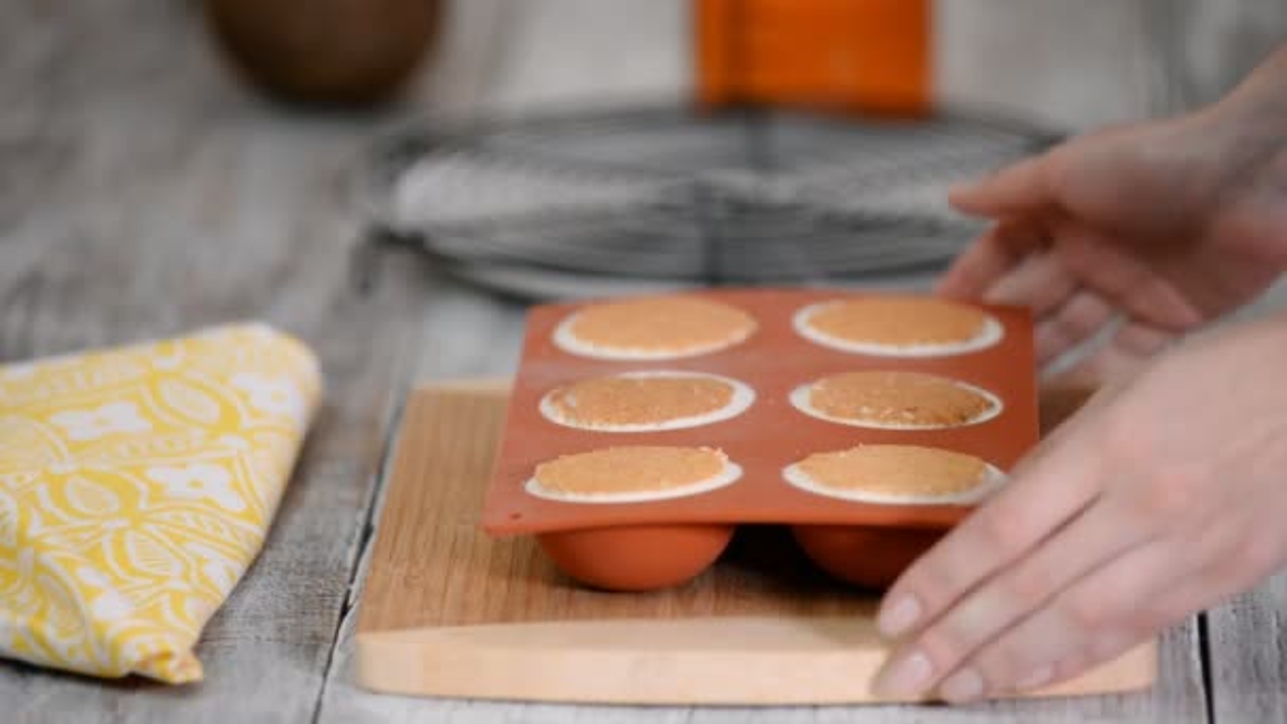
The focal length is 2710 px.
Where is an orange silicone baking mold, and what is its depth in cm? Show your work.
Location: (741, 447)
Endpoints: (487, 494), (1034, 396)
Size in the image = √((1034 - 487)² + (494 - 396)²) = 556 px
Physical size ≈ 17.9 cm
Depth = focal length × physical size / size in the image = 2710 × 17.9 / 556 = 87.2 cm
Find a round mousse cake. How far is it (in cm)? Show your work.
Location: (896, 475)
Endpoints: (784, 471), (1004, 479)
Size in the image = √((1004 - 784)² + (479 - 471)²) = 220 px
Physical size ≈ 6.8 cm
Depth = focal length × physical size / size in the image = 2710 × 6.8 / 220 = 83.8 cm
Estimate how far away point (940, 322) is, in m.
0.978
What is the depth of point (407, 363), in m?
1.156
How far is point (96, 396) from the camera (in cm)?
96.3
